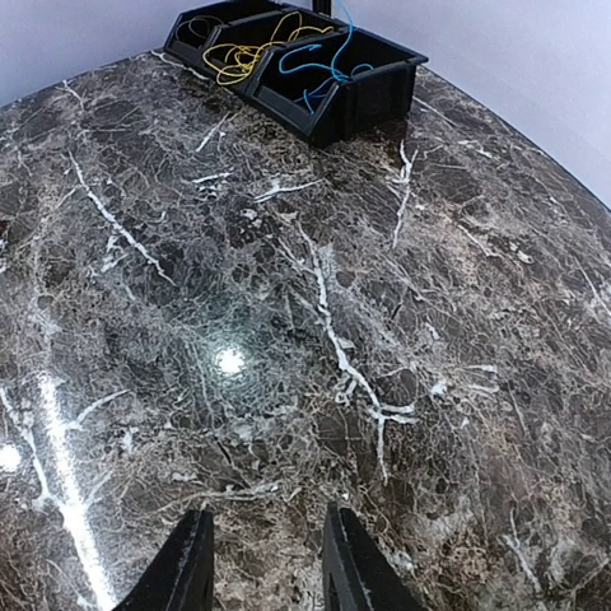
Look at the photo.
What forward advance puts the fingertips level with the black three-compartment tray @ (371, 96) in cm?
41.5 cm
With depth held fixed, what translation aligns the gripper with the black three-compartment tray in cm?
right by 11.0 cm; up by 10.9 cm
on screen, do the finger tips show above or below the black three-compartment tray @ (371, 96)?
below
